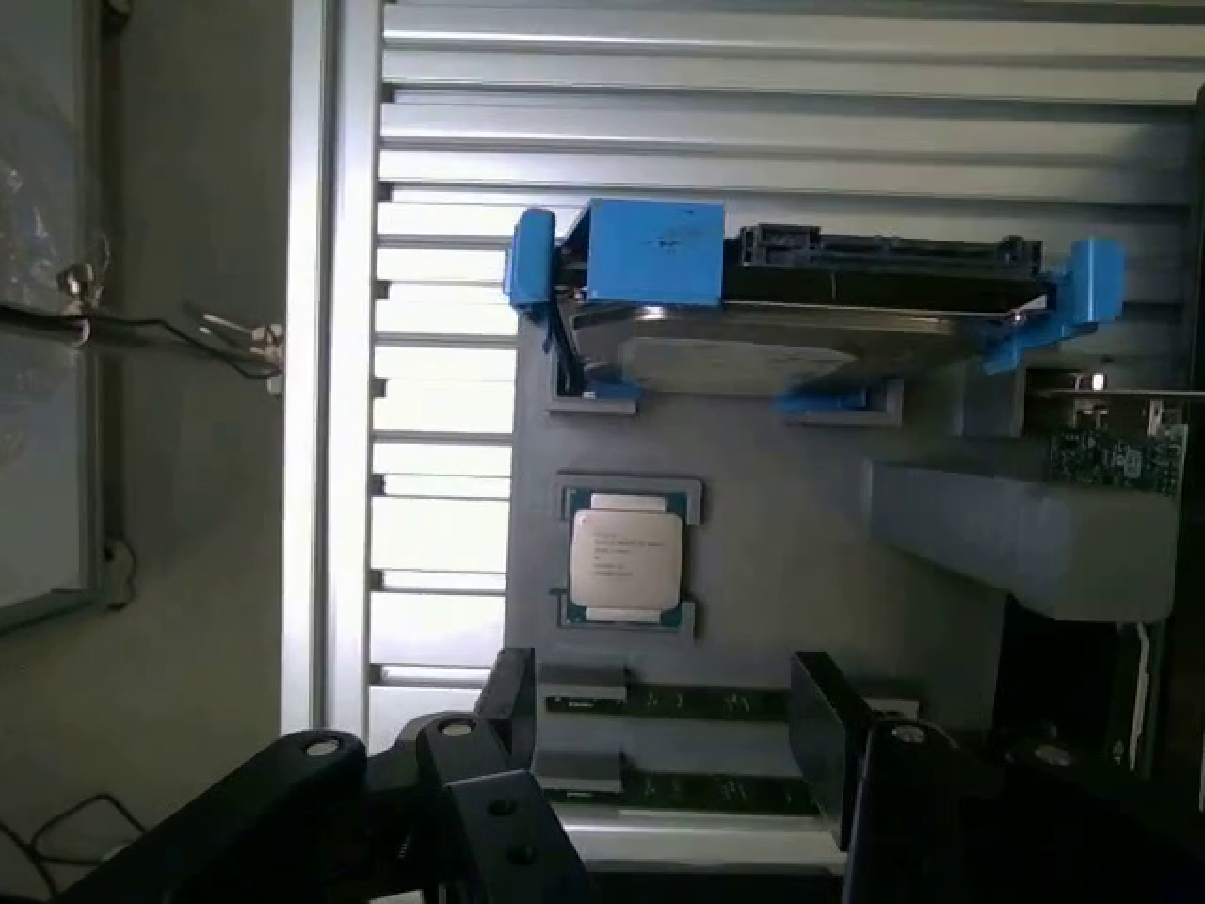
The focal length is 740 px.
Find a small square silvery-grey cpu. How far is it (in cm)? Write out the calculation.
Position in the image: (626, 554)
Opposite edges: (570, 559), (680, 563)
Apparent size = √((680 − 570)² + (563 − 559)²) = 110 px
Real size ≈ 4.2 cm
Depth = focal length × real size / apparent size = 740 × 4.2 / 110 = 28.3 cm
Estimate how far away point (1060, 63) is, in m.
0.294
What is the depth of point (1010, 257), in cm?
14.6
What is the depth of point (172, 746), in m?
1.145
